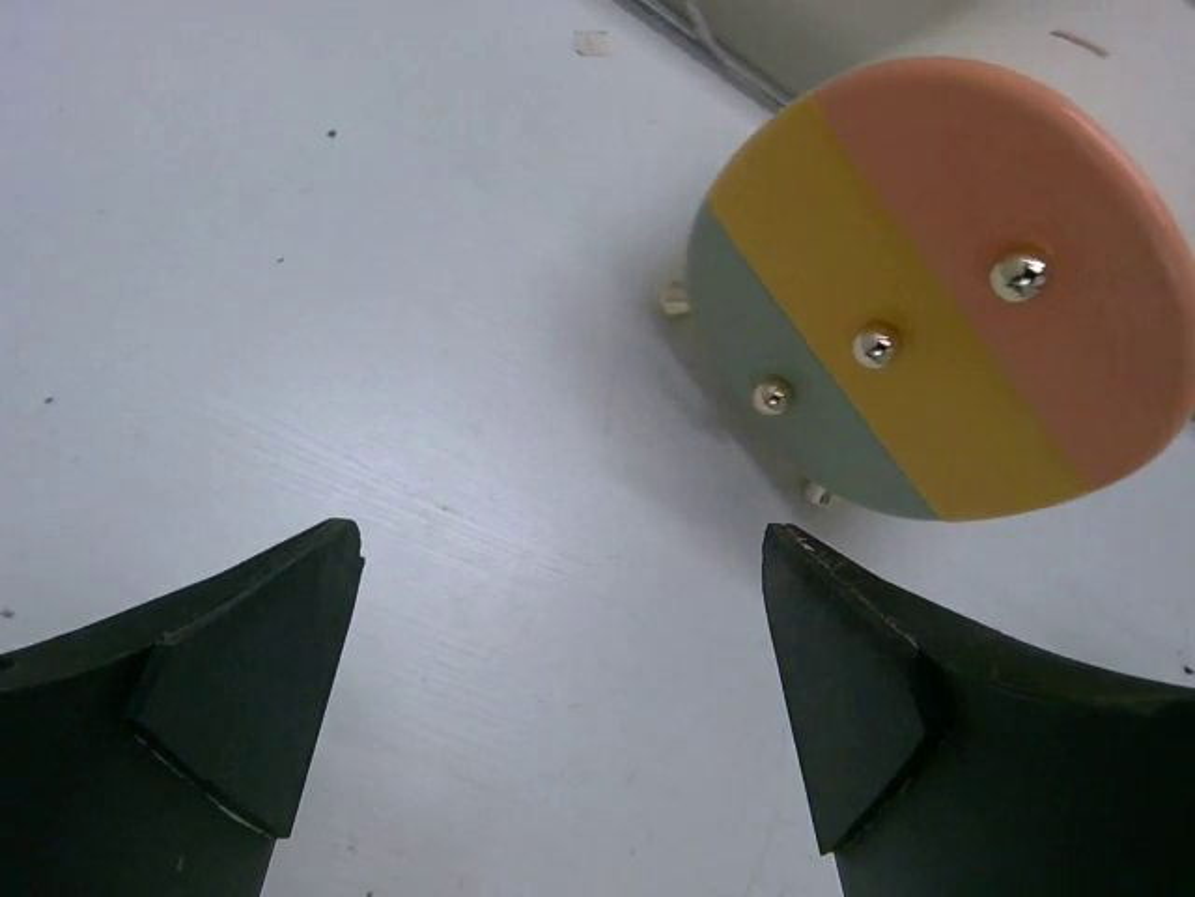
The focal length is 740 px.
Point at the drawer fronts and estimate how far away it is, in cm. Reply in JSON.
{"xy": [897, 299], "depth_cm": 32.5}
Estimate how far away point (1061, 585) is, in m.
0.572
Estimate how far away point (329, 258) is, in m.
0.392
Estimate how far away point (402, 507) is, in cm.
37.4
